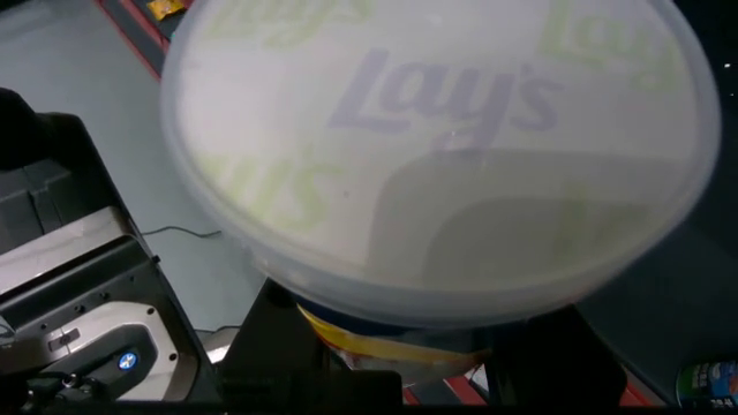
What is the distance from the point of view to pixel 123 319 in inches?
15.08

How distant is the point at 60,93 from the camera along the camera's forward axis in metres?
1.637

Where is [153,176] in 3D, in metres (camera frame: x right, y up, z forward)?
(-0.812, 0.124, 1.446)

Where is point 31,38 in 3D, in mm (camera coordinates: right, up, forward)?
(-1586, 812, 1798)

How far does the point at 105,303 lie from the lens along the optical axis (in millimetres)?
390

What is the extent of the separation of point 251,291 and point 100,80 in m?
1.227

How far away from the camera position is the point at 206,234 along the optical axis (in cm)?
133.7

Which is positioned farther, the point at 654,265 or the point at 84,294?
the point at 84,294

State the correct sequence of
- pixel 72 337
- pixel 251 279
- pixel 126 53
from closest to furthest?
1. pixel 72 337
2. pixel 251 279
3. pixel 126 53

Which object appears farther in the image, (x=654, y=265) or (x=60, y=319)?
(x=60, y=319)

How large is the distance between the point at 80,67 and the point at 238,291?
133.3 centimetres

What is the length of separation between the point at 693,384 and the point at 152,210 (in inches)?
59.91

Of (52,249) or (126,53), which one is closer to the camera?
(52,249)

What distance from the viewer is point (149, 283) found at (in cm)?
40.6

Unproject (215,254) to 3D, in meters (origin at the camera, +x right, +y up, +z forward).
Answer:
(-0.520, -0.154, 1.303)

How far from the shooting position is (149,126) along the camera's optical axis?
154.3 cm

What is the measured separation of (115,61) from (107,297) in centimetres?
173.9

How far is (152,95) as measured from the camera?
63.08 inches

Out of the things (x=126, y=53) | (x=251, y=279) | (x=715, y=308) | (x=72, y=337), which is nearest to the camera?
(x=715, y=308)

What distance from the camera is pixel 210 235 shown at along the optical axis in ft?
4.375

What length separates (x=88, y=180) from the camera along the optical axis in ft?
1.449

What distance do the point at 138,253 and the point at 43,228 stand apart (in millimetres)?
98

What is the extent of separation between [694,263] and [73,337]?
0.551 metres
